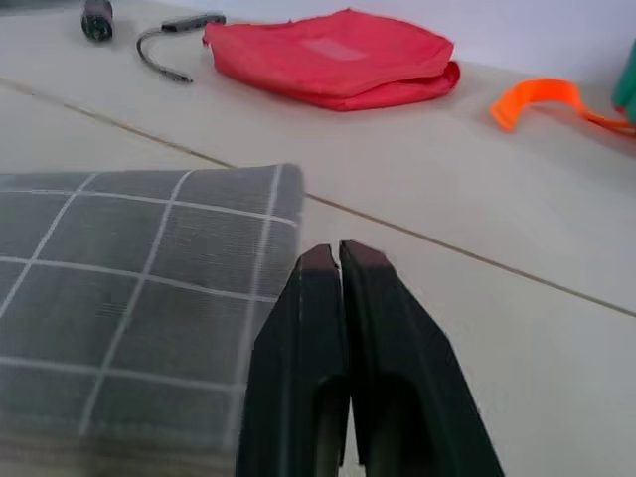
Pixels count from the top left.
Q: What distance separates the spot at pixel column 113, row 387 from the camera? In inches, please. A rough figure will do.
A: 5 in, roughly.
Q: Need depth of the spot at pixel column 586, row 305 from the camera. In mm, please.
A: I'd say 208 mm.
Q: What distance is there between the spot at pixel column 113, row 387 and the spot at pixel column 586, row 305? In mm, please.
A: I'd say 226 mm.
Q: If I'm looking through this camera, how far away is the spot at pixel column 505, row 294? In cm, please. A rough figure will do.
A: Depth: 21 cm.
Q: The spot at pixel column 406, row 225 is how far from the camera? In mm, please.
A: The camera is 241 mm from the spot at pixel column 406, row 225.
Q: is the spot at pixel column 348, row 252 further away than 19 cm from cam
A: nope
